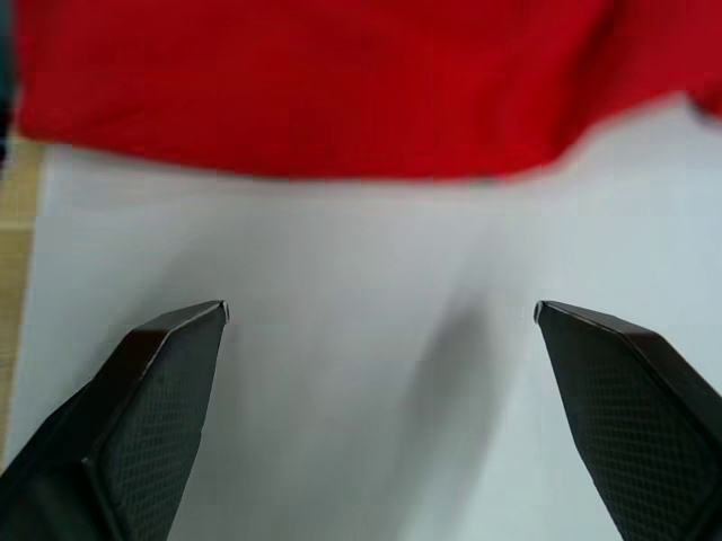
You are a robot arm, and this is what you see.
Query: Tell me the distance from the viewpoint to point (x=561, y=389). Use cm. Digits only.
Result: 9.6
Query: Would point (x=485, y=154) be more than 6 centimetres from the camera in this shot? Reply YES or NO.
Result: YES
Query: Give me the range from the camera to point (x=235, y=170). Use cm. Digits only.
Result: 11.1
Query: Measure how far point (x=457, y=493) and point (x=485, y=154) are from each other. Use cm. Digits only.
Result: 9.3
Query: is the camera less than 30 centimetres away from point (x=457, y=493)
Reply YES or NO.
Result: YES
Query: Is point (x=587, y=312) more in the foreground than point (x=152, y=171)? Reply YES or NO.
Result: YES
Query: What distance separates point (x=384, y=451) from the camera? Use cm. Digits only.
Result: 10.5
